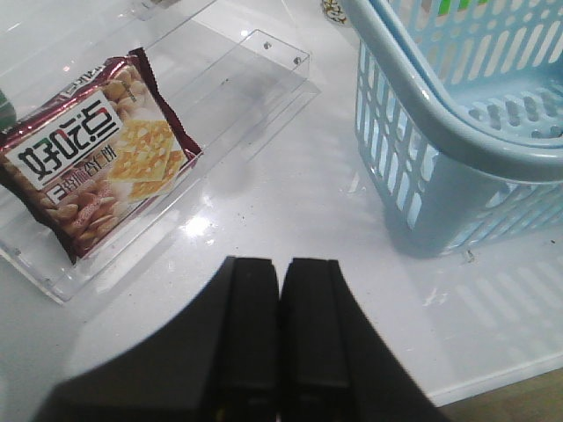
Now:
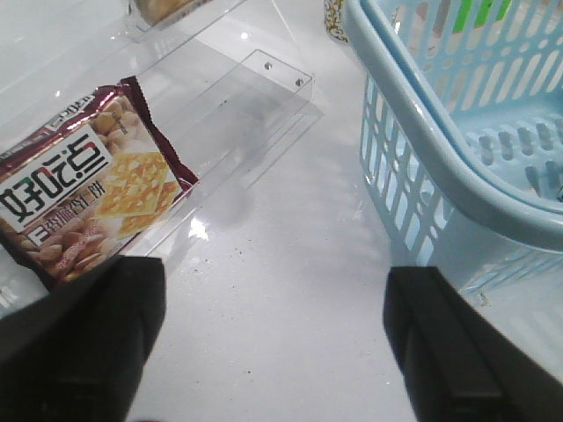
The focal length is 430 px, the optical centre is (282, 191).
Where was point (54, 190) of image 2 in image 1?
[71, 151]
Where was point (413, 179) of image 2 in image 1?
[402, 138]
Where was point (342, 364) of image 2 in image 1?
hidden
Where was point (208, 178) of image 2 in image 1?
[211, 150]
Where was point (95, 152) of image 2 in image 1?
[107, 118]
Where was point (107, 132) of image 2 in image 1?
[118, 99]
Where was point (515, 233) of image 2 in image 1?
[488, 167]
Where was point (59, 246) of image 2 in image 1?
[75, 205]
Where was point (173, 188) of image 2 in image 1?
[179, 157]
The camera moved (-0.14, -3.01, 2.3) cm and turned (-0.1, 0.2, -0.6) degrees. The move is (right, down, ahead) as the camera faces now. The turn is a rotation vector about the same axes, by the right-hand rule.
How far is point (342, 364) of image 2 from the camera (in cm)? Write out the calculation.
In image 1: hidden, so can't triangulate
Depth by eye ~ 32.6 cm
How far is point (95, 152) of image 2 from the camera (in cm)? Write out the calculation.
In image 1: (107, 118)
Lens distortion: small
With the camera's turn undone = (107, 118) rotated by (0.1, -0.2, 0.6) degrees = (106, 115)
Shift in y = 115 - 152 = -37 px
Pixels from centre = 115 - 191 = -76 px
Depth = (focal length * move down - pixels from centre * move ahead) / shift = (430 * (-3.01) - (-76) * 2.3) / (-37) = (-1294.3 - (-174.8)) / (-37) = -1119.5 / (-37) = 30.3 cm
